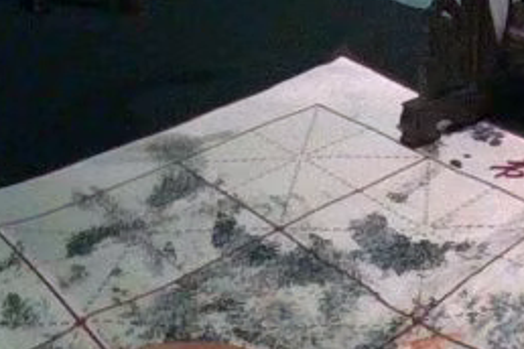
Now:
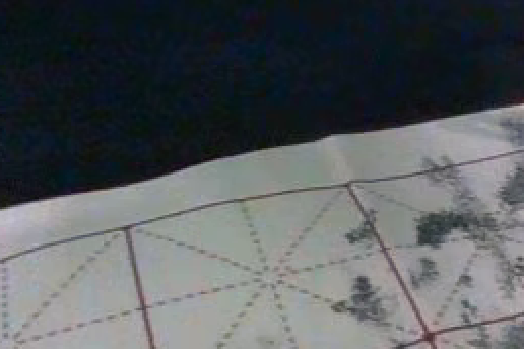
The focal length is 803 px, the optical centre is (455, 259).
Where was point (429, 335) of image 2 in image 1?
[80, 321]
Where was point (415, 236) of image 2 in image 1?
[64, 251]
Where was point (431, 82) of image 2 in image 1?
[76, 132]
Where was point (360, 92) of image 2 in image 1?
[5, 156]
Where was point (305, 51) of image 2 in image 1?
out of view
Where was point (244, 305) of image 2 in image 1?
out of view
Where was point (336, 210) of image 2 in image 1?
out of view
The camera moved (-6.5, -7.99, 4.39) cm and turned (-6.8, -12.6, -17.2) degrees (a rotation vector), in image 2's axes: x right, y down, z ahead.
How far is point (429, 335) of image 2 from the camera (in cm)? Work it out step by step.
Match in image 1: (80, 321)
Lens distortion: small
Without the rotation = (80, 321) rotated by (6.8, 12.6, 17.2) degrees = (287, 145)
Parallax in y = 145 - 335 = -190 px
Pixels from centre = 145 - 259 = -114 px
Depth = (focal length * move down - pixels from centre * move ahead) / parallax = (803 * (-7.99) - (-114) * 4.39) / (-190) = (-6415.97 - (-500.46)) / (-190) = -5915.51 / (-190) = 31.1 cm
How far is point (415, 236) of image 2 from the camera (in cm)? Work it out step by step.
Match in image 1: (64, 251)
Lens distortion: small
Without the rotation = (64, 251) rotated by (6.8, 12.6, 17.2) degrees = (290, 77)
Parallax in y = 77 - 236 = -159 px
Pixels from centre = 77 - 259 = -182 px
Depth = (focal length * move down - pixels from centre * move ahead) / parallax = (803 * (-7.99) - (-182) * 4.39) / (-159) = (-6415.97 - (-798.98)) / (-159) = -5616.99 / (-159) = 35.3 cm
